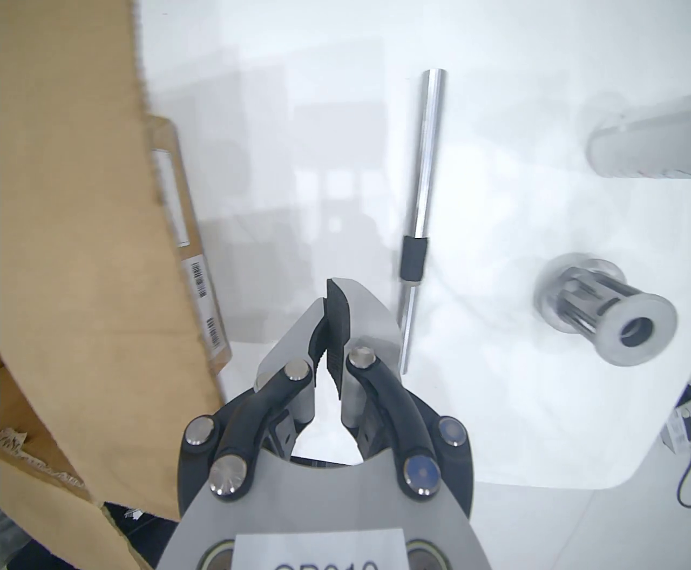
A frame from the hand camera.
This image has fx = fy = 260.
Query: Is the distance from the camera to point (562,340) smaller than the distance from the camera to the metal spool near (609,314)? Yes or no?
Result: No
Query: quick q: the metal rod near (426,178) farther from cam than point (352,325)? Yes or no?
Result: Yes
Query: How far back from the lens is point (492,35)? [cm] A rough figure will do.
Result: 15 centimetres
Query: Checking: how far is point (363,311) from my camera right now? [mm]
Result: 94 millimetres
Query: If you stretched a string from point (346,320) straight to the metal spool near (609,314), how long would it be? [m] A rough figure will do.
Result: 0.15 metres
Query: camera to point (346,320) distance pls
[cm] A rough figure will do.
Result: 9 centimetres
